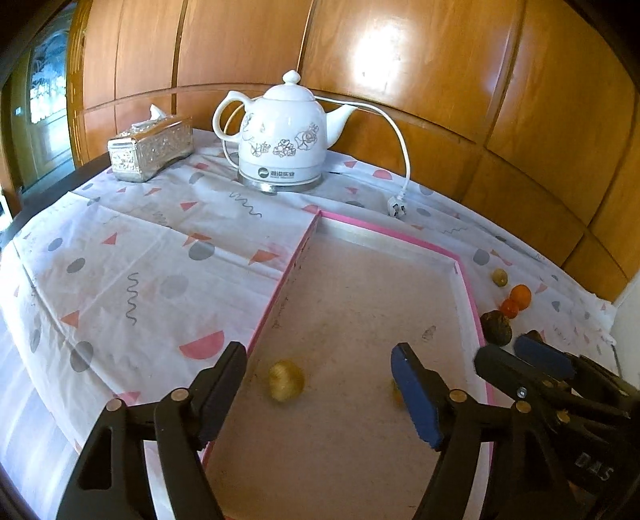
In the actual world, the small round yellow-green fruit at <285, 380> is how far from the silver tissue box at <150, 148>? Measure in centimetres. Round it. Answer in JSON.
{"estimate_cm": 46}
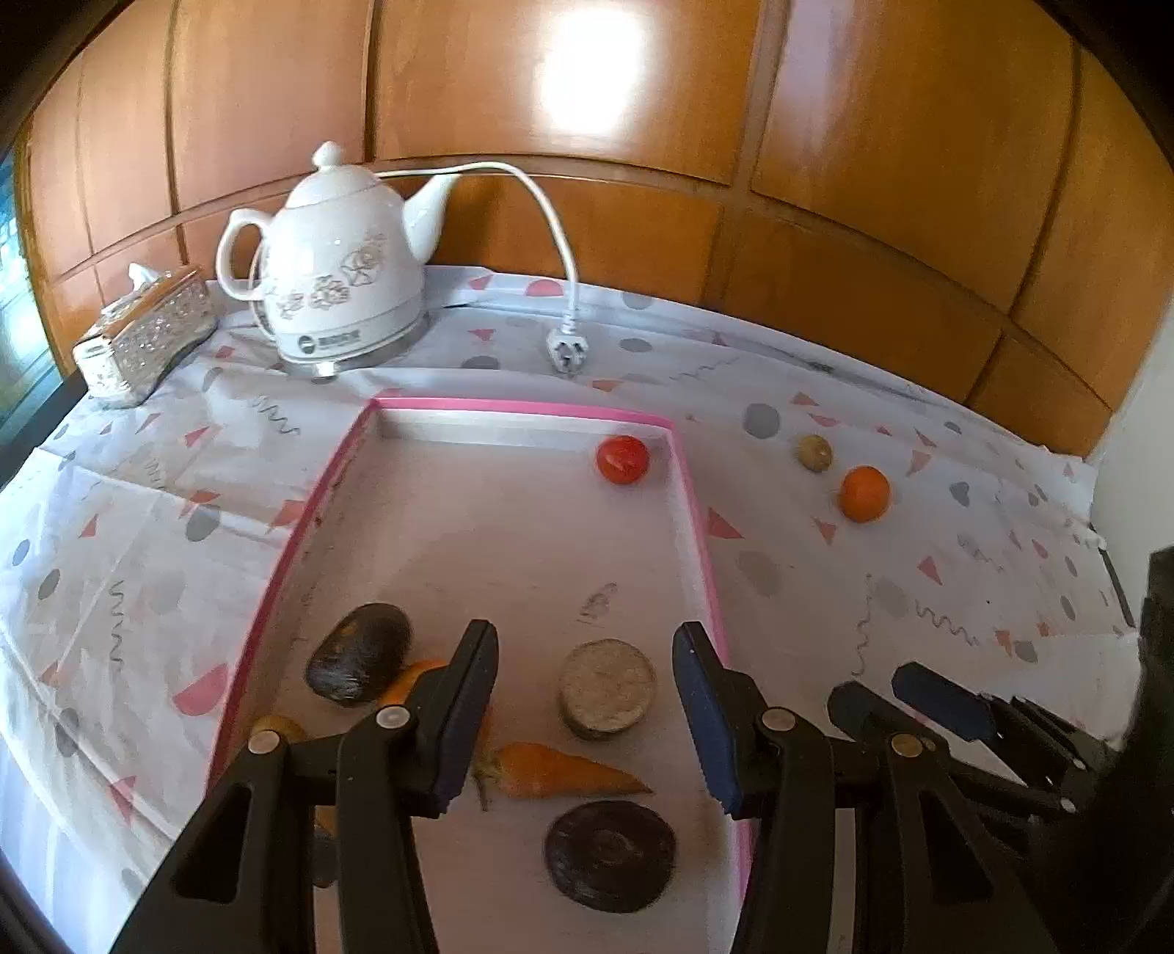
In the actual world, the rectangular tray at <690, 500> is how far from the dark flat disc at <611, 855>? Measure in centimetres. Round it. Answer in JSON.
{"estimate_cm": 16}
